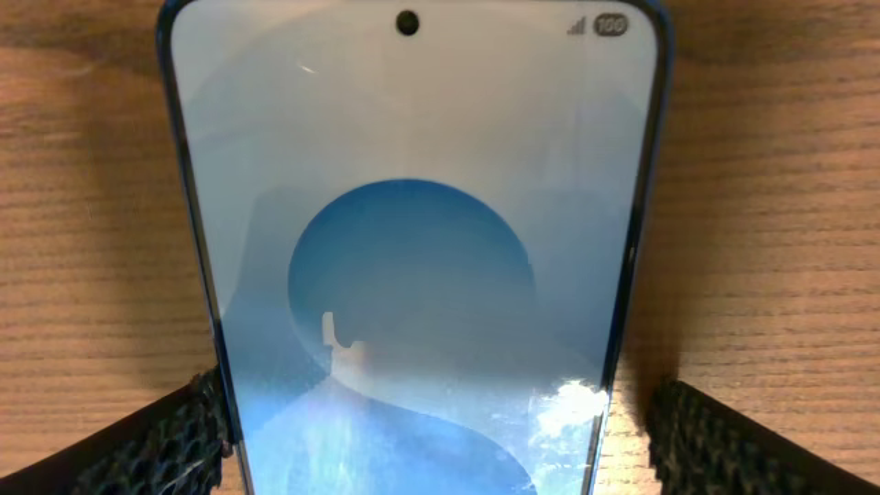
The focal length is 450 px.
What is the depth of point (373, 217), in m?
0.07
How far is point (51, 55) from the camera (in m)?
0.07
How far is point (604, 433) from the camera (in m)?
0.10
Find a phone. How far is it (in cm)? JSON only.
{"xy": [417, 136], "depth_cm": 6.7}
